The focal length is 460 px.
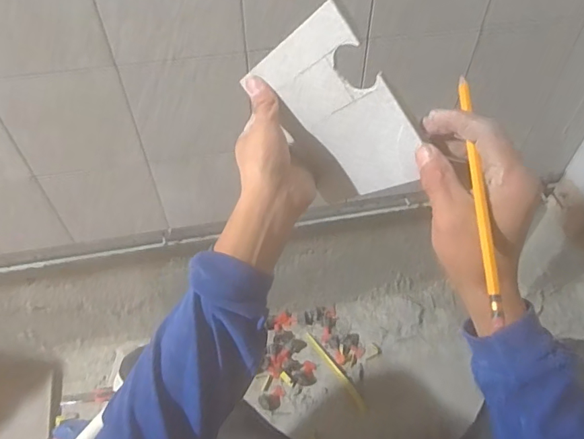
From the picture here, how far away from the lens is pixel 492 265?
0.286 m

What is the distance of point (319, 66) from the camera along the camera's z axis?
361 millimetres

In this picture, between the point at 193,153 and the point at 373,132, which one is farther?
the point at 193,153

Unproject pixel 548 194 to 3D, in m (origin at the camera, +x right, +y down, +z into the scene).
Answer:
(0.495, -0.047, 0.893)

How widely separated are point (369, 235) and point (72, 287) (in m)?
0.583

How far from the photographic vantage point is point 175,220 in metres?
0.753

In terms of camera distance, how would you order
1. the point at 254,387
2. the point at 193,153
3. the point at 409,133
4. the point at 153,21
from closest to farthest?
the point at 409,133
the point at 153,21
the point at 193,153
the point at 254,387

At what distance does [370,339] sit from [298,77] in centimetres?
80.9

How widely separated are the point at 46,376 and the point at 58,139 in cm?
63.6

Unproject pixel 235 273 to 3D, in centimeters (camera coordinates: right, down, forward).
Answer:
(-4.6, 4.3, 37.3)

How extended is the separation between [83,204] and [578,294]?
44.28 inches

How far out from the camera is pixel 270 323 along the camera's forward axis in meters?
1.081

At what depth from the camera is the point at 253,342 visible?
1.229ft

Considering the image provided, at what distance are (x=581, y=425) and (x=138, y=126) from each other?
55.3cm

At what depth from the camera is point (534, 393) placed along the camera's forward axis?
313 mm

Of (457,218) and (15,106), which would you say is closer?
(457,218)

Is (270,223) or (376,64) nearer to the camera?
(270,223)

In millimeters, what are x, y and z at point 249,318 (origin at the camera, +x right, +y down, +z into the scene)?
(-35, 80, 374)

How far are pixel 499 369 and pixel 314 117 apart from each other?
0.245 m

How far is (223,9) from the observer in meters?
0.510

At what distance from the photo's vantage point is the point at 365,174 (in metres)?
0.407

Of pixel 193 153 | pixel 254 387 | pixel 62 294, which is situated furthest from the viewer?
pixel 254 387

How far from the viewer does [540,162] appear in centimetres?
81.5
